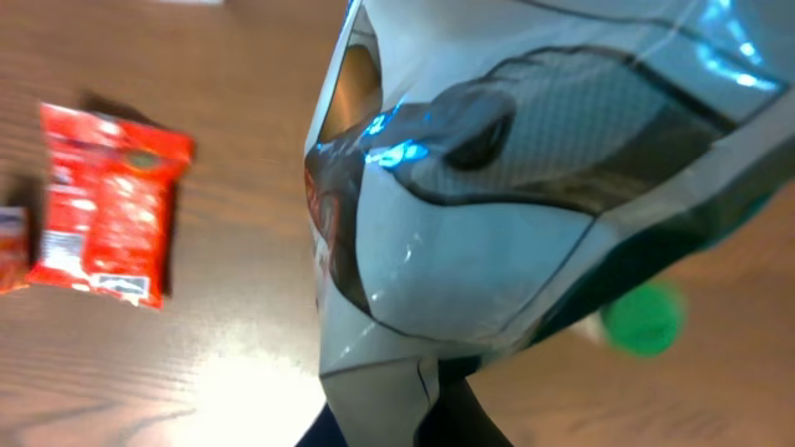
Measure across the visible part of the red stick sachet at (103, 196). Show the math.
True size ≈ 15.1 cm
Opposite edges: (85, 289), (118, 120)
Apparent size = √((118 − 85)² + (289 − 120)²) = 172 px
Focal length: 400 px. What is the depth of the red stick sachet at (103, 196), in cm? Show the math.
Depth = focal length × true size ÷ apparent size = 400 × 15.1 ÷ 172 = 35.1 cm
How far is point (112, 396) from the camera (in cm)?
38.2
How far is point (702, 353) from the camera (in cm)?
43.7
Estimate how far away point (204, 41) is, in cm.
38.1
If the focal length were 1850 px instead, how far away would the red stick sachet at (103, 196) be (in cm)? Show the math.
Depth = focal length × true size ÷ apparent size = 1850 × 15.1 ÷ 172 = 162.4 cm
